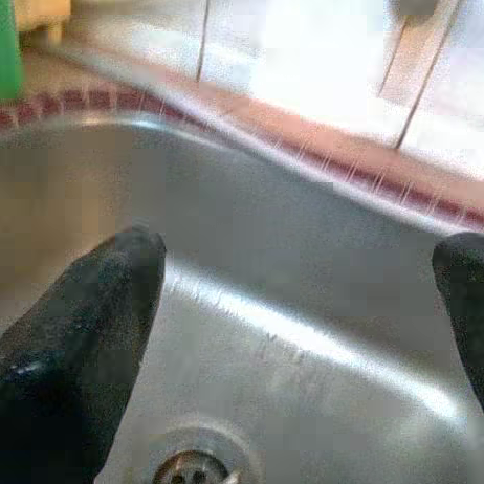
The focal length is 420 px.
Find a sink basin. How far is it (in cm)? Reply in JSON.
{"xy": [302, 363], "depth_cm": 34.1}
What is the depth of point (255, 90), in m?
0.369
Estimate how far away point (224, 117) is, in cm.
32.4
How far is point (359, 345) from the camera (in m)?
0.336
